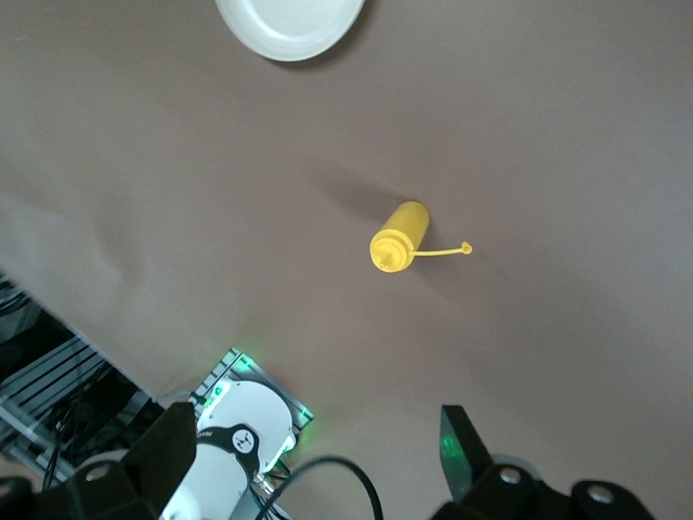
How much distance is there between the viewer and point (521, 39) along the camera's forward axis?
45.7 cm

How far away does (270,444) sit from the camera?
71.0 centimetres

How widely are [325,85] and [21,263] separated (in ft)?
2.413

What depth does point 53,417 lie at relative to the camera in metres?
1.343

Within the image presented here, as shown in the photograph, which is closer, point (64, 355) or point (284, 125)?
point (284, 125)

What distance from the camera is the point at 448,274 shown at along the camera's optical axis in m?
0.583

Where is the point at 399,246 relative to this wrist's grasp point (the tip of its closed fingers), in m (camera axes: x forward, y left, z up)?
(0.266, -0.061, 0.076)

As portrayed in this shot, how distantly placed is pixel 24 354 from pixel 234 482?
1.249 meters

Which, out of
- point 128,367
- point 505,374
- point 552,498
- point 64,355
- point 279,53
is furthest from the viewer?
point 64,355

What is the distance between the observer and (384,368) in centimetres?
67.3

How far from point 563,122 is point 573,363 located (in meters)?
0.323

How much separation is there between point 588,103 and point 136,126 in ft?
2.038

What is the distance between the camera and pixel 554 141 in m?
0.483

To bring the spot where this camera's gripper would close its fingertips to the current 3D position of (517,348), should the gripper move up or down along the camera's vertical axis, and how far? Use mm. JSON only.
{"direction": "down", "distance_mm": 63}

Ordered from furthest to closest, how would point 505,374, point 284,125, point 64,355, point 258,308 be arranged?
point 64,355 > point 258,308 > point 505,374 > point 284,125

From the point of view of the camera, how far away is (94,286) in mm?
800

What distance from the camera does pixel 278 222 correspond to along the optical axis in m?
0.631

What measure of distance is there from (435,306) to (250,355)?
0.350 meters

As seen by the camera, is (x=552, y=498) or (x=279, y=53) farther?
(x=279, y=53)

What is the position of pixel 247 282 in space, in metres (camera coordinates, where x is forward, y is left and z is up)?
(0.691, 0.168, -0.033)

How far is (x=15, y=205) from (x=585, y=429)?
3.446 ft

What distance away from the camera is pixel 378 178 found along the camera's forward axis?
1.843 feet

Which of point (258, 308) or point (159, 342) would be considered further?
point (159, 342)

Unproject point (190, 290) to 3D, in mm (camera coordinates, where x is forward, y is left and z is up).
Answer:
(734, 280, -51)

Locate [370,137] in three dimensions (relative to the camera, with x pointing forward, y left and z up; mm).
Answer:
(544, -28, 162)

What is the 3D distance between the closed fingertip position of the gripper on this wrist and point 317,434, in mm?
665

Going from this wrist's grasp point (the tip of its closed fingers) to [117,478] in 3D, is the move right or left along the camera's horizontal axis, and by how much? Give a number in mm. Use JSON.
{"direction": "left", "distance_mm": 48}
